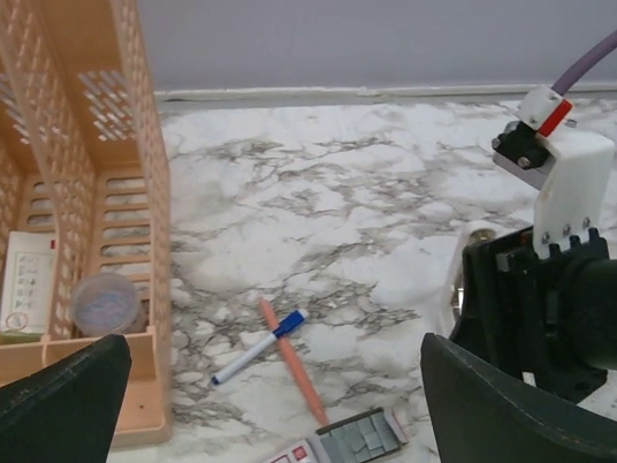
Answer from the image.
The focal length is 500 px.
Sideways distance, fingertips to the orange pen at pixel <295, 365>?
6 mm right.
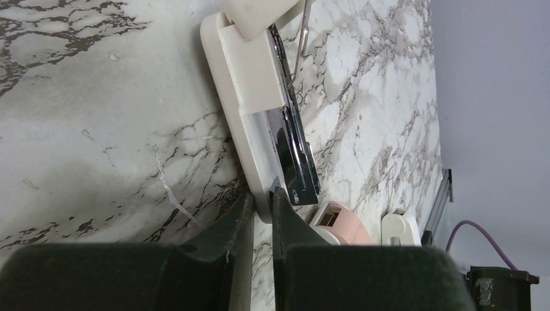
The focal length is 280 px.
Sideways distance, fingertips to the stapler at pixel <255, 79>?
2 mm left.
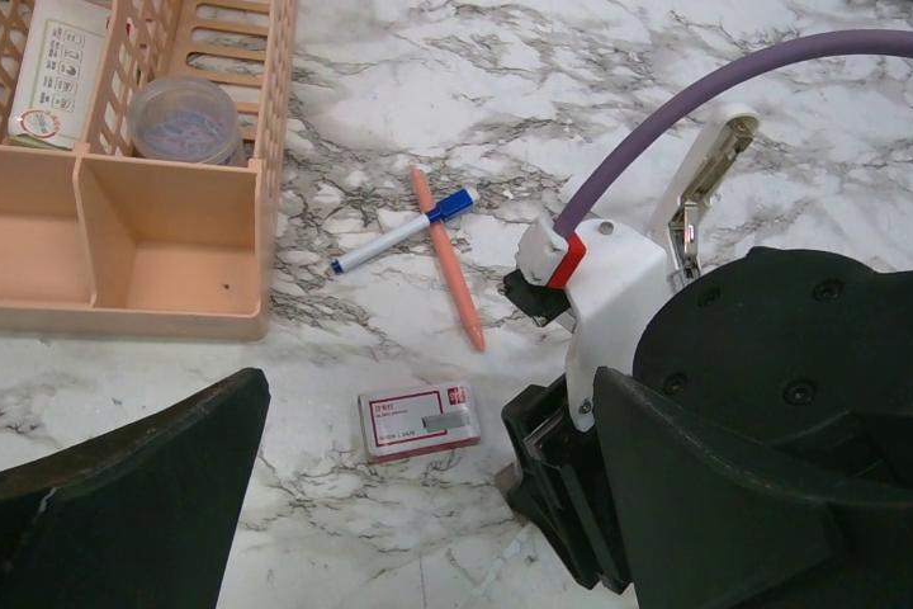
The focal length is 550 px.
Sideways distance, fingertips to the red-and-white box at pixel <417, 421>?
14 mm left.
